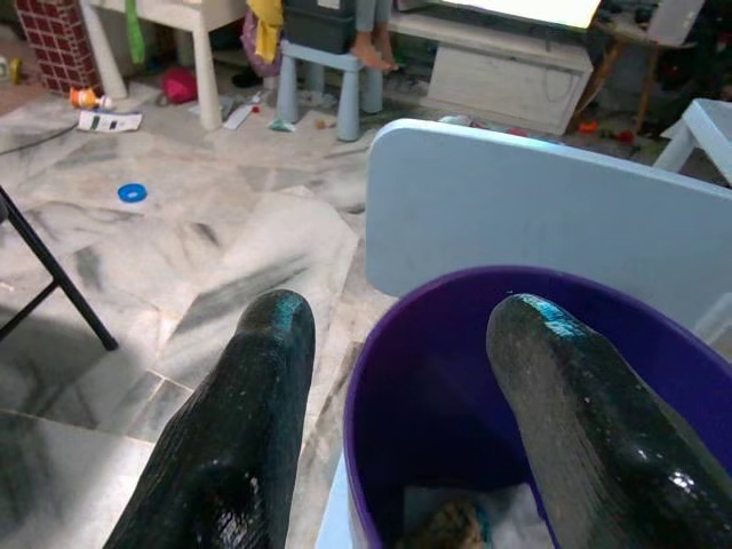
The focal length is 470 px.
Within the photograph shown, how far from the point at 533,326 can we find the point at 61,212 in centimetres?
140.7

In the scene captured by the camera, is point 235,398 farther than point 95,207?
No

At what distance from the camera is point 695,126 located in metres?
1.021

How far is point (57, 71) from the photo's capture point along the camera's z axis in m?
1.552

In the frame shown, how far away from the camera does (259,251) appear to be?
1.189 m

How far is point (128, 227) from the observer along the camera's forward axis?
1.196m

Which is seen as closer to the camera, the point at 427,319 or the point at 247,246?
the point at 427,319

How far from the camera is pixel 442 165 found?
17.09 inches

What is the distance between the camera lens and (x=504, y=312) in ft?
0.331

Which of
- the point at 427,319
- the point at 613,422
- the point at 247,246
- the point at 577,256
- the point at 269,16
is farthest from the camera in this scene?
the point at 269,16

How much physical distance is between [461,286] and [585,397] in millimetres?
291

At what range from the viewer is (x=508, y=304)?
10.1 cm

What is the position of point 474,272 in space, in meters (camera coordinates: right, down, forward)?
(0.081, 0.002, 0.353)

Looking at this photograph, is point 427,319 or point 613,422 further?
point 427,319

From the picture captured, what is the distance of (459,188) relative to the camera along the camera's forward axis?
44.2 centimetres

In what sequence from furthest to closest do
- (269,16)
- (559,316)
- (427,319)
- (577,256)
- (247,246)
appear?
(269,16), (247,246), (577,256), (427,319), (559,316)

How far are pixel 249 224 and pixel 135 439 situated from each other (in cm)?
61.3

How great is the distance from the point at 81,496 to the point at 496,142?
0.845 meters

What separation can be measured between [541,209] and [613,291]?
11.2 cm

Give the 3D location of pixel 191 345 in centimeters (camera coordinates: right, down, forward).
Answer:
(-37.1, 15.9, 97.1)

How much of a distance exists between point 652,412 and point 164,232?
1274 mm

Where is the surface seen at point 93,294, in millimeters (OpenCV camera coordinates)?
(-617, 55, 1034)

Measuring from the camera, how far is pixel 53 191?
125.6cm
